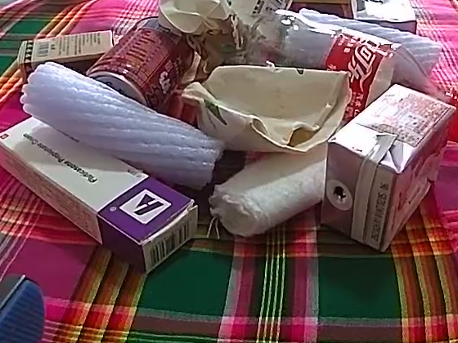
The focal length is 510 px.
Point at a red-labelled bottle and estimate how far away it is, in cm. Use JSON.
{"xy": [362, 69], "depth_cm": 27.9}
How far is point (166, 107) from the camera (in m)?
0.301
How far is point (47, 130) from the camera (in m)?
0.275
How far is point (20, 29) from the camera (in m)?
0.435
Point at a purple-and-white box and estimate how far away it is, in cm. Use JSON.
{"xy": [96, 183], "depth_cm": 23.6}
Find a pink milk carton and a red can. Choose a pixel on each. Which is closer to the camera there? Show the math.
Pink milk carton: at (387, 167), depth: about 20.4 cm
Red can: at (141, 64), depth: about 29.0 cm
Compare the depths: 20.4 < 29.0
Closer to the camera: pink milk carton
